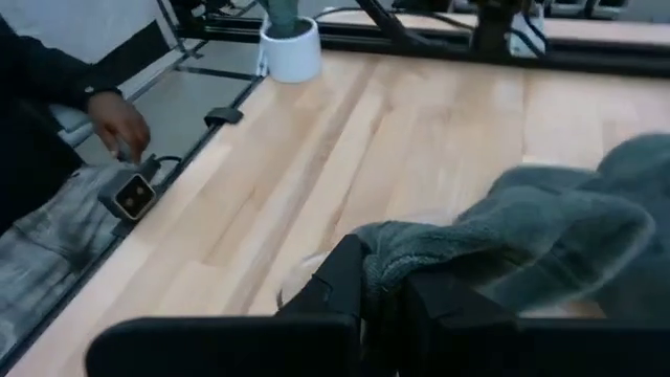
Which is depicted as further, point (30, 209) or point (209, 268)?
point (30, 209)

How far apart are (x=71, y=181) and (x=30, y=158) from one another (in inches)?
2.98

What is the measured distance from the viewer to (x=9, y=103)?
642 mm

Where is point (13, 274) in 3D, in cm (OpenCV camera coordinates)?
(-55.5, 14.5, 57.6)

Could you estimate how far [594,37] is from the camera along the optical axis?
565mm

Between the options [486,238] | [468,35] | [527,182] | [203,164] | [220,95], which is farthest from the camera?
[220,95]

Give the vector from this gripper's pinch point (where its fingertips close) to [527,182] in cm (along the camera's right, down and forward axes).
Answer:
(18.5, -2.7, 23.6)

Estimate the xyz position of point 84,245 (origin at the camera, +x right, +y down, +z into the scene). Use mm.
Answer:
(-486, 106, 647)

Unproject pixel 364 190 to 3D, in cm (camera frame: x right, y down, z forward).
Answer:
(3.5, -0.1, 41.1)

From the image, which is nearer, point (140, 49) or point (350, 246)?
point (350, 246)

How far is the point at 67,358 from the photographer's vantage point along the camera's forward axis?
12.32 inches

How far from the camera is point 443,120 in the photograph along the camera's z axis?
0.481m

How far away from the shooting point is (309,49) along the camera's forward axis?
0.555 metres

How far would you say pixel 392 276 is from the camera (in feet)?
0.261

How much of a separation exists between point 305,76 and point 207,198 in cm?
27.9

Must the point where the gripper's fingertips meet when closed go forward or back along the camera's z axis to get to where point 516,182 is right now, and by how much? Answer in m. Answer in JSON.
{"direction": "forward", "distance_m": 0.242}

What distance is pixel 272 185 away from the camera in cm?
42.9

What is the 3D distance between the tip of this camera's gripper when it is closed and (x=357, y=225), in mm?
270

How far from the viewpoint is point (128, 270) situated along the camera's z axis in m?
0.368

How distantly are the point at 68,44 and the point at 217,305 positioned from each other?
7.430 ft

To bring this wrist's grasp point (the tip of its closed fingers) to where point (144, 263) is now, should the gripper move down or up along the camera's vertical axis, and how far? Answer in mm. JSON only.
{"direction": "down", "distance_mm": 62}

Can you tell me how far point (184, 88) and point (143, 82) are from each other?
0.279 m

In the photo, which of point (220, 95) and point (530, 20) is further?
point (220, 95)

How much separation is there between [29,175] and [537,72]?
3.037 ft

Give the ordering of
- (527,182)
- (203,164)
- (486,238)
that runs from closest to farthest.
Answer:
(486,238) → (527,182) → (203,164)

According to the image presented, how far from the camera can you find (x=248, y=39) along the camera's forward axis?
0.700 meters

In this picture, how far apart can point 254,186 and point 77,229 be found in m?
0.454
